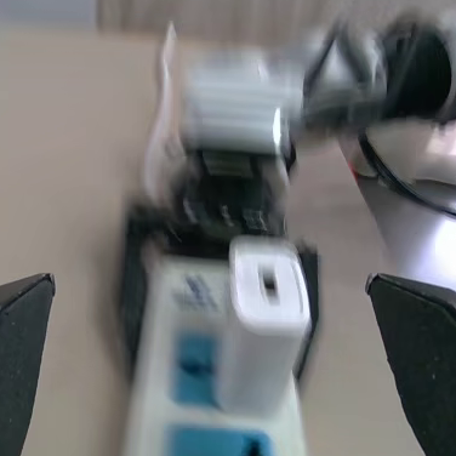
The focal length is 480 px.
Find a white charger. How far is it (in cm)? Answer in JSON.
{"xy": [269, 323], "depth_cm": 14.2}
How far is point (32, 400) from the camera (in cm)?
9.0
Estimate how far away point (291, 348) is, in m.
0.147
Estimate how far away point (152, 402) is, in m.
0.170
